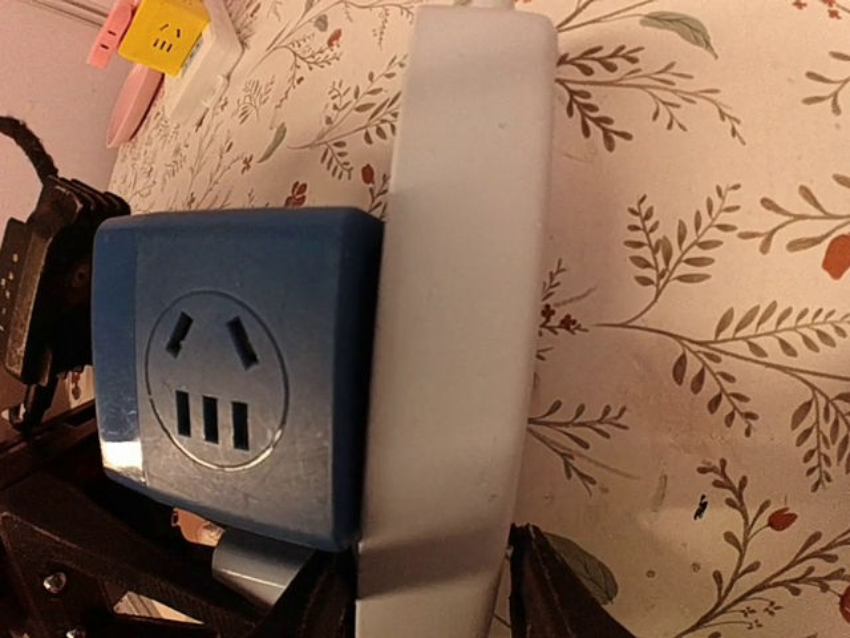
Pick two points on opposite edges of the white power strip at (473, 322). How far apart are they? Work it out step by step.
Physical size ≈ 2.6 cm
Edge pixels: (376, 313), (537, 328)
Apparent size = √((537 - 376)² + (328 - 313)²) = 162 px
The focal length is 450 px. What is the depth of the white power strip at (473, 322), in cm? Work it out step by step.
Depth = focal length × physical size / apparent size = 450 × 2.6 / 162 = 7.2 cm
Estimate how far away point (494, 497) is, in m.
0.072
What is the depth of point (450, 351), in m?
0.071
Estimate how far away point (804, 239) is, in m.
0.078
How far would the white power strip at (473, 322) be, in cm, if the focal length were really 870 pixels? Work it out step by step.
Depth = focal length × physical size / apparent size = 870 × 2.6 / 162 = 14.0 cm
